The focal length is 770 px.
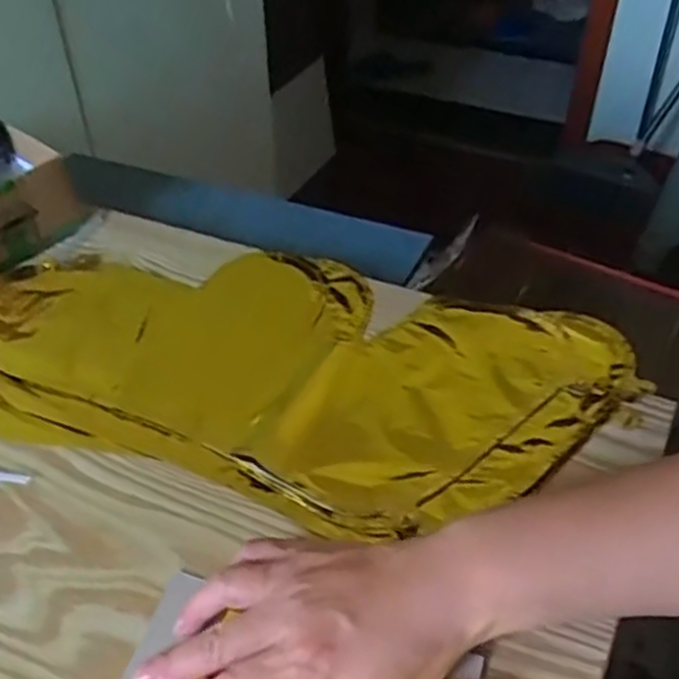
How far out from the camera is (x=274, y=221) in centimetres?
72.9

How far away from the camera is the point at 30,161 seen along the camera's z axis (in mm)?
680

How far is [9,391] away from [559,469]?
364mm

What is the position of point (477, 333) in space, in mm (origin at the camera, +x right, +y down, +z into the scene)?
(95, -4, 545)

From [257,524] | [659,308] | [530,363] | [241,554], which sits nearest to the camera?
[241,554]

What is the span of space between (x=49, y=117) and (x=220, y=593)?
0.920m

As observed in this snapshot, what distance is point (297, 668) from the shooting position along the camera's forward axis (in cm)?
32.0

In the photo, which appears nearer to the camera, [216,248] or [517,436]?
[517,436]

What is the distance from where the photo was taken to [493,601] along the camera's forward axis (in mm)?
335

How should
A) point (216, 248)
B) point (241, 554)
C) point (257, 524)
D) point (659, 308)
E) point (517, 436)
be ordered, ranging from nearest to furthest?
point (241, 554) < point (257, 524) < point (517, 436) < point (216, 248) < point (659, 308)

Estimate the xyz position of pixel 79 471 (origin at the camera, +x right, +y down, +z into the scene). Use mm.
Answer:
(-161, 82, 464)

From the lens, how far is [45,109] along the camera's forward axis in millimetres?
1076

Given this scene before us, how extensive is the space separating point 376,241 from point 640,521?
0.401 m

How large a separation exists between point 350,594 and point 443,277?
684mm

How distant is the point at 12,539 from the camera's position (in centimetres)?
42.6

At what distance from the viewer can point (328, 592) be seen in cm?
34.0

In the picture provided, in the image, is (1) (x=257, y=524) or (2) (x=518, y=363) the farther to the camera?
(2) (x=518, y=363)

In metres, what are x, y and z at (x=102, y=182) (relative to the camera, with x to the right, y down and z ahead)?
(-0.235, -0.155, 0.755)

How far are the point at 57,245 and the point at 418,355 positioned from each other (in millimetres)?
341

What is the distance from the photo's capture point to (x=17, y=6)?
0.975 m

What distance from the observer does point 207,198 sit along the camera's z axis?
74.0 centimetres

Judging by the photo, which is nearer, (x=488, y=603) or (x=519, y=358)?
(x=488, y=603)

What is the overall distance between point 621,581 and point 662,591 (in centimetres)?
1.9
